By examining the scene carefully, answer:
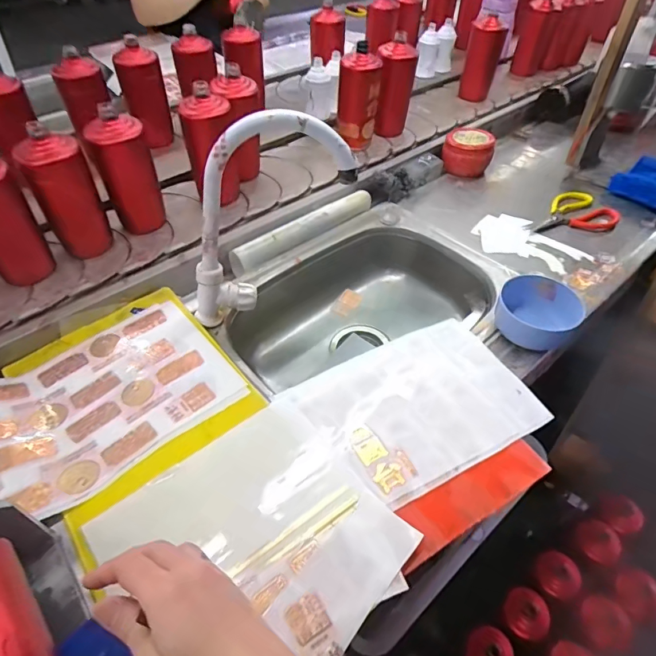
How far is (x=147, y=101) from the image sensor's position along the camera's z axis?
0.907 m

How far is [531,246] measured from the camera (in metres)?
0.797

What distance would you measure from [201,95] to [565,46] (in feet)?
3.925

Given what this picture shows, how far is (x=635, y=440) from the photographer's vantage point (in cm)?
138.1

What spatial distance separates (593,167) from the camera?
3.187 ft

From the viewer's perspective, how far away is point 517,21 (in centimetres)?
134.5

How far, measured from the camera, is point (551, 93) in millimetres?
1146

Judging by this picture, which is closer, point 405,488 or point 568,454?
point 405,488

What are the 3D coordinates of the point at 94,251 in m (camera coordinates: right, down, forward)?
(-0.409, -0.134, 0.780)

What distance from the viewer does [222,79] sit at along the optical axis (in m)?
0.796

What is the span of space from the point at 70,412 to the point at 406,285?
56.3 centimetres

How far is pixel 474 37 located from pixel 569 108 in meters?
0.304

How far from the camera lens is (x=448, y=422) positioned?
0.535 meters

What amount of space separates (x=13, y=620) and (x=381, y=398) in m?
0.389

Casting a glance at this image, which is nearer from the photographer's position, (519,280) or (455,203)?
(519,280)

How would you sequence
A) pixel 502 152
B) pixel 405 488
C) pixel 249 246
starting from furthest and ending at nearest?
pixel 502 152 > pixel 249 246 > pixel 405 488

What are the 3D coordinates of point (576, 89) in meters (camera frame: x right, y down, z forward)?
(0.634, -0.607, 1.134)

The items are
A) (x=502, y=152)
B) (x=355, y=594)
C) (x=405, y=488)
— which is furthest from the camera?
(x=502, y=152)

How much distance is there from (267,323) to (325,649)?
1.634 ft

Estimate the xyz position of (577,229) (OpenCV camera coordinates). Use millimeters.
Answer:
(474, -188, 846)

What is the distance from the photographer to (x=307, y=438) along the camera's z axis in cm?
50.7

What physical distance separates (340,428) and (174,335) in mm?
271

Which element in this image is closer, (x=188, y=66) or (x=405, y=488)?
(x=405, y=488)
